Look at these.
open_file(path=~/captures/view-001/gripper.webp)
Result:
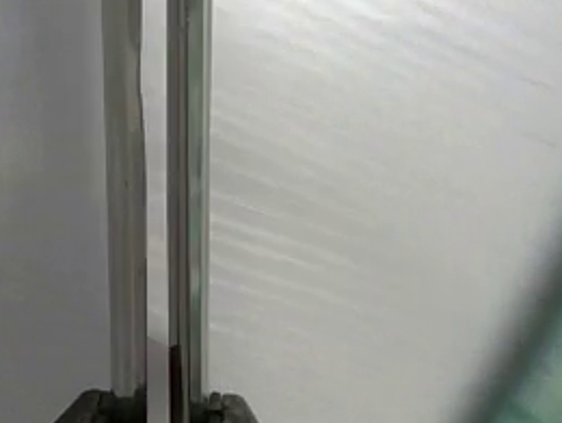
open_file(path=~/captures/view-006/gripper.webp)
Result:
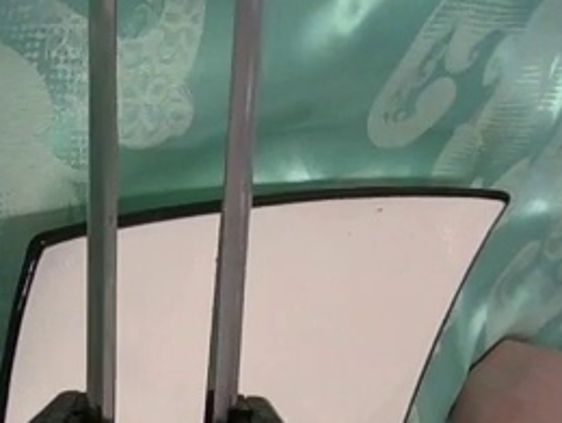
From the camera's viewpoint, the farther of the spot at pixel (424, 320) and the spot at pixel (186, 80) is the spot at pixel (424, 320).
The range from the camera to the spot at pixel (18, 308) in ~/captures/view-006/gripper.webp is 23.3 centimeters.
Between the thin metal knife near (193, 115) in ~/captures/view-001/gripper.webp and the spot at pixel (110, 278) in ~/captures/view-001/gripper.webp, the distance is 3.3 centimeters.
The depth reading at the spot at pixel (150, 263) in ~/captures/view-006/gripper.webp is 26.2 centimeters.
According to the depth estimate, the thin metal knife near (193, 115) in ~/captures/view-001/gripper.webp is 14.4 centimeters from the camera.
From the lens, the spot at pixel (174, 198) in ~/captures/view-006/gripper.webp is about 27.0 centimeters away.
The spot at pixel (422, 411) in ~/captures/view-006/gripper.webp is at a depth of 43.1 centimeters.
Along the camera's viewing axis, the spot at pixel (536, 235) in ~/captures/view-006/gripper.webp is 43.4 centimeters out.
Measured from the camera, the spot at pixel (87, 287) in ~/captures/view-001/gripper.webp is 15.2 centimeters away.
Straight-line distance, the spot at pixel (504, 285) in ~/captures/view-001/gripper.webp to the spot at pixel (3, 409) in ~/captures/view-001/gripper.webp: 10.1 centimeters.
